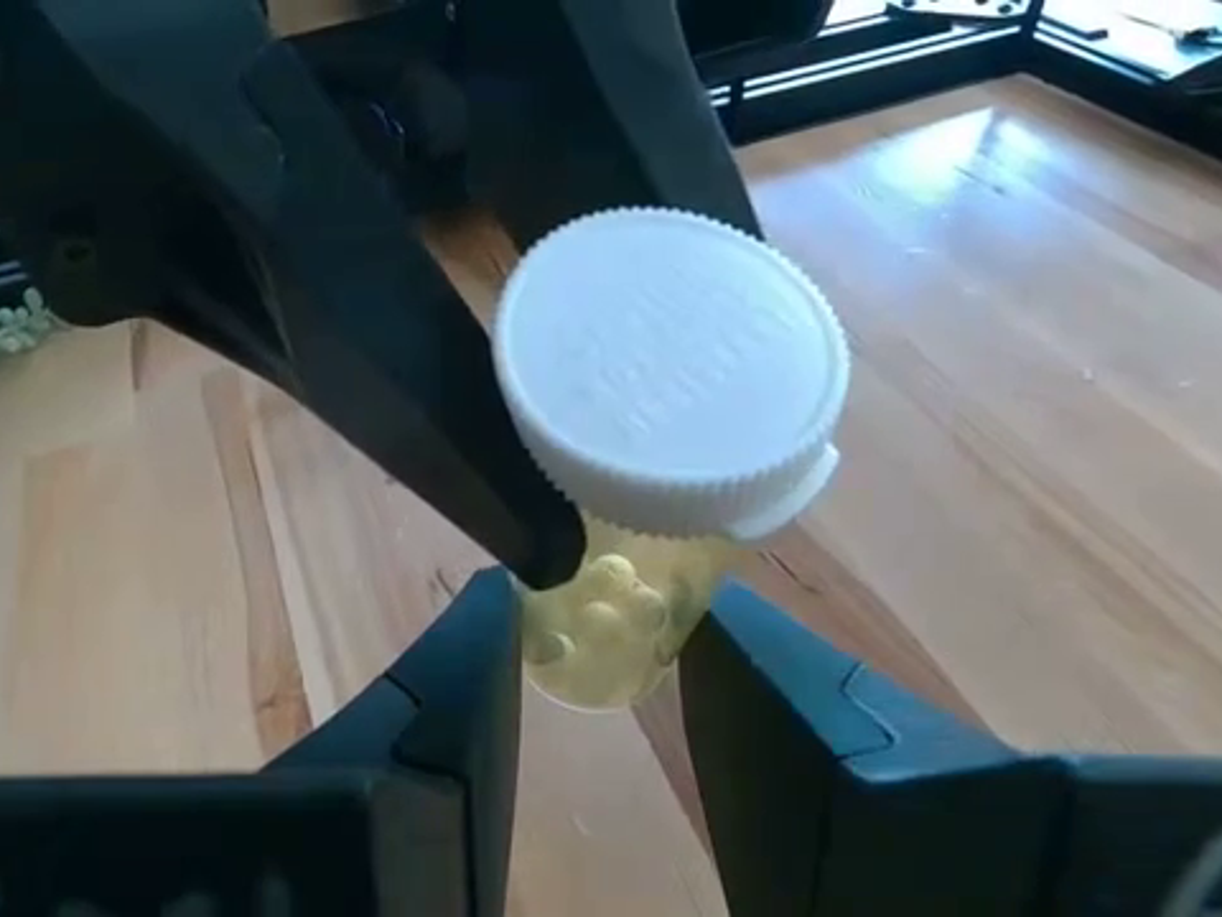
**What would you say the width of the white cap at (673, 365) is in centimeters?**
Roughly 2.5 cm

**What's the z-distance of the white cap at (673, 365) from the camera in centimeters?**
Roughly 5.8 cm

